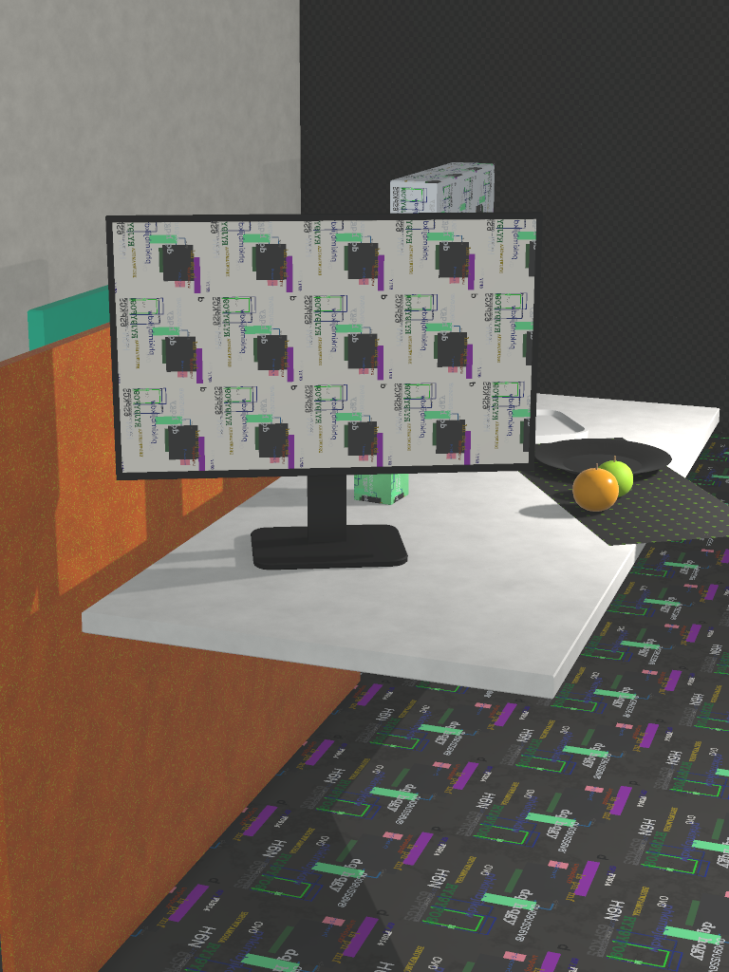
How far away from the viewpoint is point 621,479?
2.591 metres

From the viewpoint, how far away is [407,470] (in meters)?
2.340

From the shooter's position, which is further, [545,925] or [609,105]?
[609,105]

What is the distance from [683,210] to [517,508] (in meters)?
3.393

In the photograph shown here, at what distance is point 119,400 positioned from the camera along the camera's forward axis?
7.447 ft

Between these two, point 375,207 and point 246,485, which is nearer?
point 246,485

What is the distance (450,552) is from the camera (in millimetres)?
2353

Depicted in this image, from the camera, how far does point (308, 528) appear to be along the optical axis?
7.742 ft

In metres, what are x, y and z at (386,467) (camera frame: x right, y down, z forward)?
(0.032, -0.027, 2.336)

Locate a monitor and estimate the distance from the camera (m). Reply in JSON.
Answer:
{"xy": [324, 357], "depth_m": 2.281}

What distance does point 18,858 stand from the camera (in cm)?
228.6

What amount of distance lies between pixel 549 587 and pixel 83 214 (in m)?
3.578

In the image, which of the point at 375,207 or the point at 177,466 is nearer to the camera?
the point at 177,466

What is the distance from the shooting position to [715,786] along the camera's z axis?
124.99 inches

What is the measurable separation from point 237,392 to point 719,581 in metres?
2.355

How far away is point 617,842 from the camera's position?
296.0 centimetres

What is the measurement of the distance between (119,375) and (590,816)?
1.349 meters

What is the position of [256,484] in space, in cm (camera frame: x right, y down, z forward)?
(-19.8, -0.3, 298.0)
